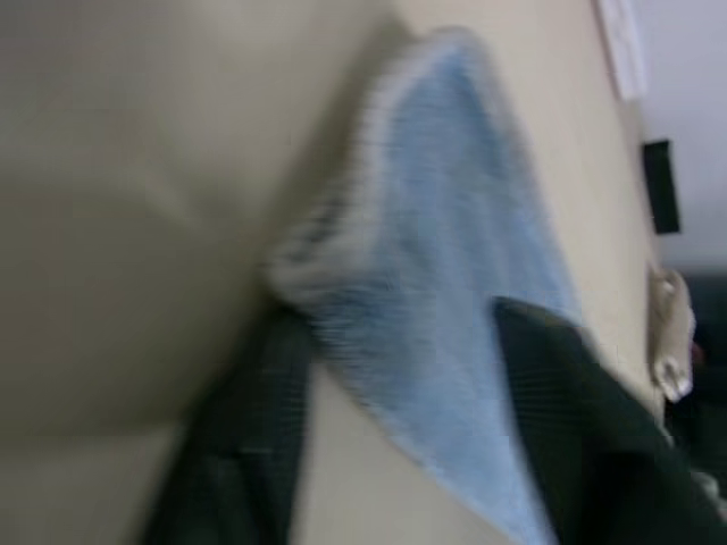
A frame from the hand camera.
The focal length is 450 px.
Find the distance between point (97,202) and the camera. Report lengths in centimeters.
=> Roughly 6.9 centimeters from the viewpoint.
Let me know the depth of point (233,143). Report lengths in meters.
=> About 0.084 meters from the camera.
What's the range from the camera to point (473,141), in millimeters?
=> Roughly 164 millimeters from the viewpoint.
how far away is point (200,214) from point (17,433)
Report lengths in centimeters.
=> 4.2 centimeters or so.
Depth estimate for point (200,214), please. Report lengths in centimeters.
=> Estimated at 7.9 centimeters.
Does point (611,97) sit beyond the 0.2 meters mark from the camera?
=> Yes.
